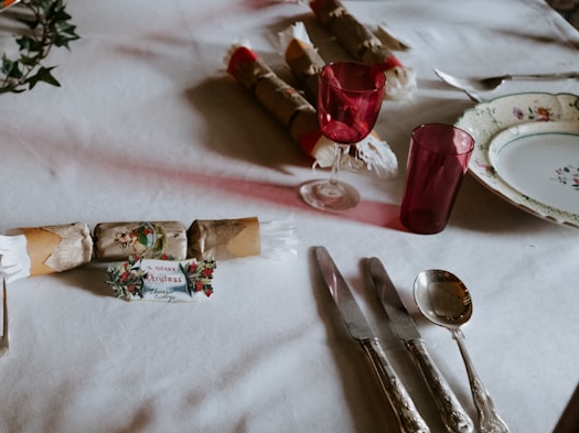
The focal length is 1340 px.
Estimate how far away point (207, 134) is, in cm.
137.7
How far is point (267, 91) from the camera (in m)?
1.405
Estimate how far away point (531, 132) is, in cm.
135.2
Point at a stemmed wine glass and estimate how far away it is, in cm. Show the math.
Location: (344, 126)
Opposite edges: (326, 210), (357, 63)
Size in pixels = sqrt((357 - 326)**2 + (210 - 63)**2) = 150 px
Physical size ~ 14.1 cm
Depth = focal length * physical size / size in pixels = 1340 * 14.1 / 150 = 126.0 cm
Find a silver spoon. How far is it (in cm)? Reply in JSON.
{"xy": [453, 316], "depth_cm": 111.3}
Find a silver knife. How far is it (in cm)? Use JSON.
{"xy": [372, 348], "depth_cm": 108.0}
